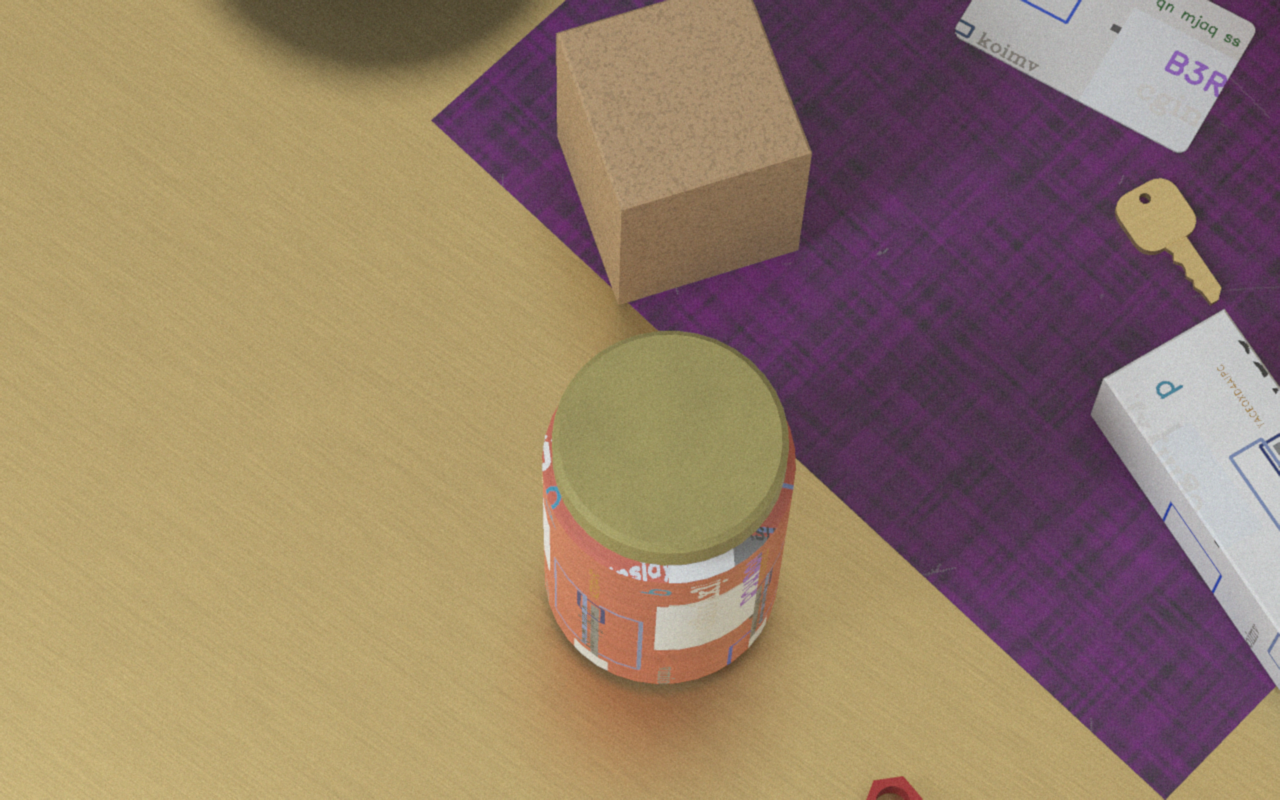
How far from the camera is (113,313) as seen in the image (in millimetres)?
1226

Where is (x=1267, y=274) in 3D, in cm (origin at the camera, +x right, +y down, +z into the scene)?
(20.2, -4.0, 123.7)

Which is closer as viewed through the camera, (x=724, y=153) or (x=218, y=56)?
(x=724, y=153)

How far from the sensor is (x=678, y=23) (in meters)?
1.180

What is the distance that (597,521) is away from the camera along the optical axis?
3.516 feet

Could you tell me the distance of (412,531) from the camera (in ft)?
3.943

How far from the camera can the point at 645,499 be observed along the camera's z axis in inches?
42.26

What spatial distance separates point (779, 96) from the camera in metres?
1.171

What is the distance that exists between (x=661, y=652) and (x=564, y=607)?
3.4 centimetres

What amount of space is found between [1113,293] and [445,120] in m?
0.224

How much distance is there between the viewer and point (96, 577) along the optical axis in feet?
3.920

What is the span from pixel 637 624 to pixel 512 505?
9.5 centimetres

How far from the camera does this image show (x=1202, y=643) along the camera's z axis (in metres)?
1.193

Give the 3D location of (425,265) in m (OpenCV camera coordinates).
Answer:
(-0.069, -0.043, 1.234)

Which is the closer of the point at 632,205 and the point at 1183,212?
the point at 632,205

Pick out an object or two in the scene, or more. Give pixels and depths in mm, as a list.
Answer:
- jar (666,506): 1073 mm
- box (681,142): 1165 mm

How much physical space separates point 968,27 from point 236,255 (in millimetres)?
252
